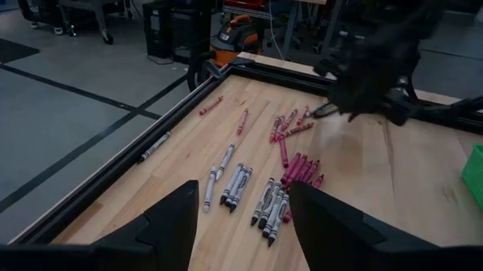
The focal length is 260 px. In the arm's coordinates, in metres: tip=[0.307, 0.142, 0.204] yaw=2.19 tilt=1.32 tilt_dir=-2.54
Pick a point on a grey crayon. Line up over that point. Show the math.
Grey crayon: pixel (226, 192)
Going straight down, the gripper lands: below the image
Gap right in the image ≈ 0.000 m
Gap up in the image ≈ 0.191 m
Image right, in the arm's axes = (cos(yaw), sin(yaw)) = (cos(2.19), sin(2.19)) = (-0.580, 0.814)
Image up, in the arm's axes = (-sin(yaw), cos(yaw)) = (-0.814, -0.580)
Move = gap right × image right + gap up × image up = 0.000 × (-0.580, 0.814) + 0.191 × (-0.814, -0.580) = (-0.155, -0.111) m
New position = tip + move = (0.307, 0.142) + (-0.155, -0.111) = (0.152, 0.031) m
Distance to move = √((-0.155)² + (-0.111)²) = 0.191 m
Lined up to begin with (within 0.02 m)? 0.191 ≥ 0.02, so no
